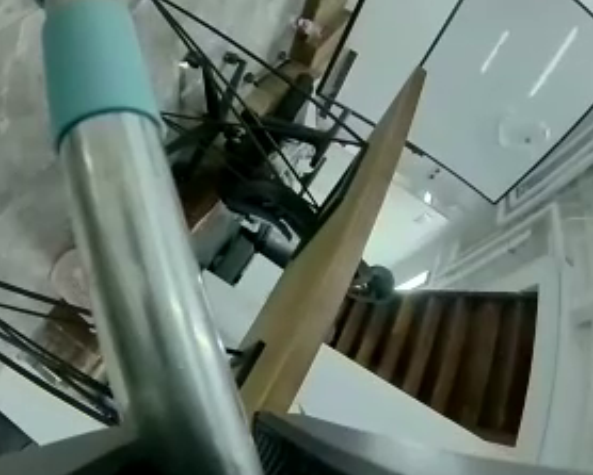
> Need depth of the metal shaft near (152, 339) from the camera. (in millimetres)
About 79mm.
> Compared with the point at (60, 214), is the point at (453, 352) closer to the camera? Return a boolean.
False
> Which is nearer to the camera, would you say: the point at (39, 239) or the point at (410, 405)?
the point at (39, 239)
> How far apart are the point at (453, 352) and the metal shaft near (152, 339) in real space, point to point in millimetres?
~3193mm
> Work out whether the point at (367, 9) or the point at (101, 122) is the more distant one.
The point at (367, 9) is the more distant one.
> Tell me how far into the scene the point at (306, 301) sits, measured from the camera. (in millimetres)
Somewhere near 374mm.
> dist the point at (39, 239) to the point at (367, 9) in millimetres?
Best guess: 3292mm.
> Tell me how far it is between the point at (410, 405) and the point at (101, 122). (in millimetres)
Estimated: 2009mm.
